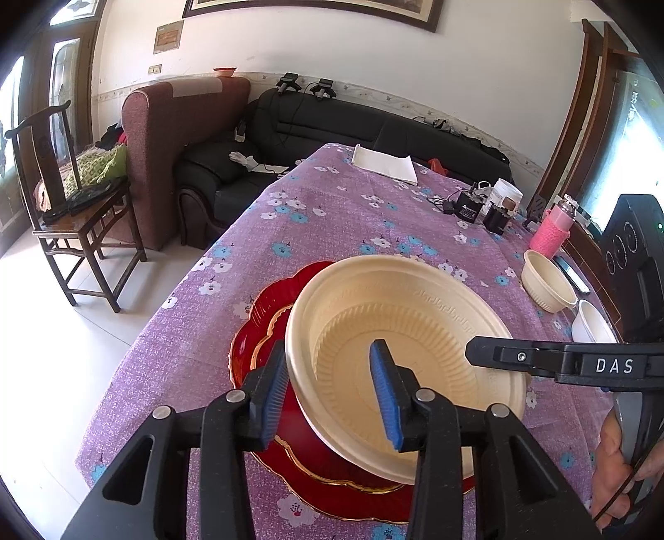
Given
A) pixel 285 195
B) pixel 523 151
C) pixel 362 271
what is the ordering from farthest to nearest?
pixel 523 151
pixel 285 195
pixel 362 271

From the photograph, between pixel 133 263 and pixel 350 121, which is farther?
pixel 350 121

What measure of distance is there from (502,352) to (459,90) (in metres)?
1.909

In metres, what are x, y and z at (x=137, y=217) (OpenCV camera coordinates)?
(-1.026, -0.329, 1.047)

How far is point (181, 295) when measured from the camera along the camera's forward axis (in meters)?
0.207

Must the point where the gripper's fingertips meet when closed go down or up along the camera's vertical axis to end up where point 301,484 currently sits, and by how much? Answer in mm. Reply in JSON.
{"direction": "down", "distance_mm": 68}

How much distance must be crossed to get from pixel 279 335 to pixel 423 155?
155.5 cm

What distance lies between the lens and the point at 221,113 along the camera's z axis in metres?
1.197

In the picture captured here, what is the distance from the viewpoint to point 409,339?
0.580 feet

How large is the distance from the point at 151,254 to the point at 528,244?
172.8 centimetres

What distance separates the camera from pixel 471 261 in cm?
37.8

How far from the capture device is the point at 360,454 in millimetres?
84

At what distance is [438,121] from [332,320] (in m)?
1.806

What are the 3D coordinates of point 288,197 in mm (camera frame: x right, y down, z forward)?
(-62, -121, 361)

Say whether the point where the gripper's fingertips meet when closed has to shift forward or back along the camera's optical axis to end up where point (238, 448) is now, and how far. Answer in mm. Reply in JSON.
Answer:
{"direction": "back", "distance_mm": 73}

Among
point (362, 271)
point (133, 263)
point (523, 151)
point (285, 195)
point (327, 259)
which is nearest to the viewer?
point (362, 271)

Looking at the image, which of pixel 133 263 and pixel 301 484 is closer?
pixel 301 484

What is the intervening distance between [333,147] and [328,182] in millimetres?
280

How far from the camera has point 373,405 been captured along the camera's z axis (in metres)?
0.136

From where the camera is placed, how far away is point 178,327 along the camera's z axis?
0.179 m

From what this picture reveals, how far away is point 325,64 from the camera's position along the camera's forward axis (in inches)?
49.65

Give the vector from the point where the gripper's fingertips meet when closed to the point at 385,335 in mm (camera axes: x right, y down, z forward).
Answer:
(39, 4, 43)

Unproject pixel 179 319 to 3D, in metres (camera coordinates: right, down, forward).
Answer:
(-0.126, 0.033, 0.185)

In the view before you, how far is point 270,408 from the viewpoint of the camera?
7.7 centimetres

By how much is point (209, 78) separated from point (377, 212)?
1.409 meters

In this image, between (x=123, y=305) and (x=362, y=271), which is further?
(x=123, y=305)

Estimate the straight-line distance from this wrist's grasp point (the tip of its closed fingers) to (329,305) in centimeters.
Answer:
2.6
